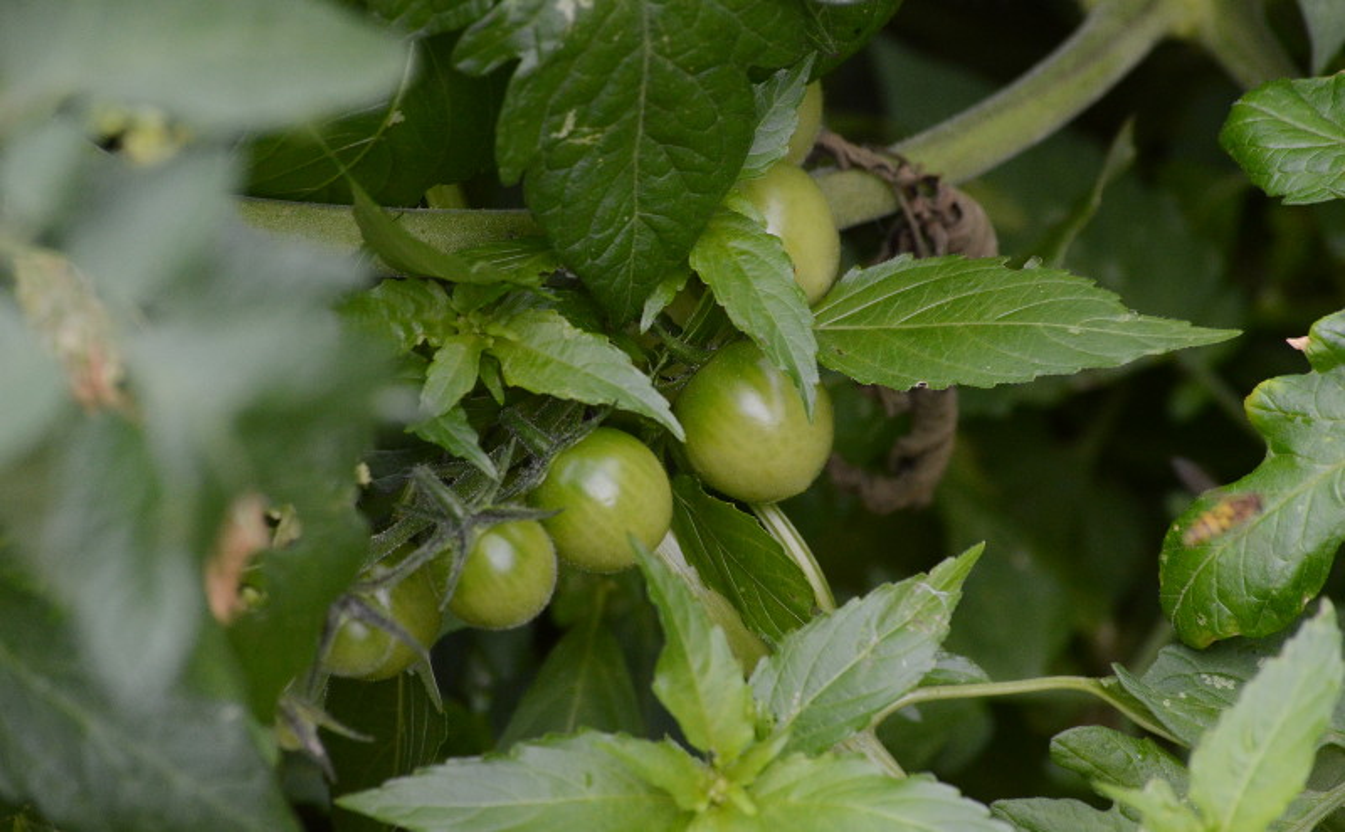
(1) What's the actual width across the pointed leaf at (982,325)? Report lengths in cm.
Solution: It measures about 2.0 cm.
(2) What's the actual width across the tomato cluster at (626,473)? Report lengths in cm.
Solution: It measures about 4.2 cm.
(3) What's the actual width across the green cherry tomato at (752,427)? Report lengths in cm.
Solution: It measures about 2.5 cm.
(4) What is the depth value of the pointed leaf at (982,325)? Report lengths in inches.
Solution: It's 11.6 in away.
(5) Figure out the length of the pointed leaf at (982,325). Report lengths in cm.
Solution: Around 6.6 cm, longest side.
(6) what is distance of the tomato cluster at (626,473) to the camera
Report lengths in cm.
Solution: The camera is 28.2 cm from the tomato cluster at (626,473).
